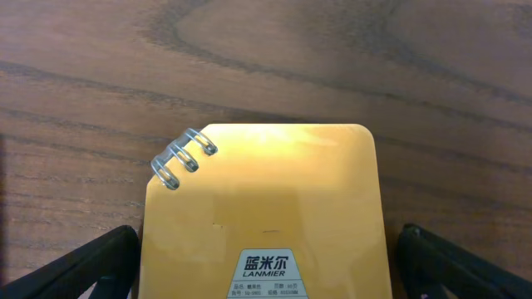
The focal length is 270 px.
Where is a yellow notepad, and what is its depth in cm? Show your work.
Location: (264, 227)
Opposite edges: (145, 211), (381, 211)
Apparent size = 381 - 145 = 236 px
True size ≈ 7.9 cm
Distance = focal length * true size / apparent size = 270 * 7.9 / 236 = 9.0 cm
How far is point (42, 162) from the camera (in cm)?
10.9
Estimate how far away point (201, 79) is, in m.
0.117
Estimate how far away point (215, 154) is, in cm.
9.5
